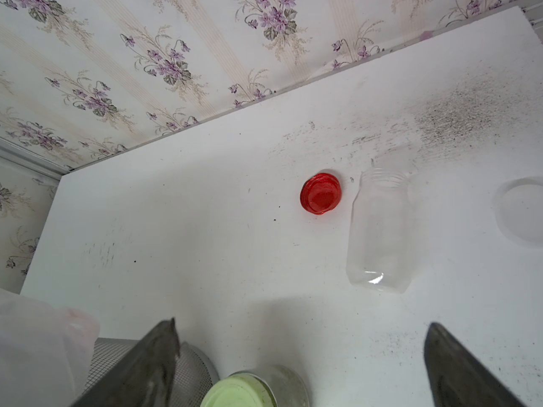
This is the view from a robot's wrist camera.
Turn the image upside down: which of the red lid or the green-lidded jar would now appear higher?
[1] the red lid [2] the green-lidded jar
2
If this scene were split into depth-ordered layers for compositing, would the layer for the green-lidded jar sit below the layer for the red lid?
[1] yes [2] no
2
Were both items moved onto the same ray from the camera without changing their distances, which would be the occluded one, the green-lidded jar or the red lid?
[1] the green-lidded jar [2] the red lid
2
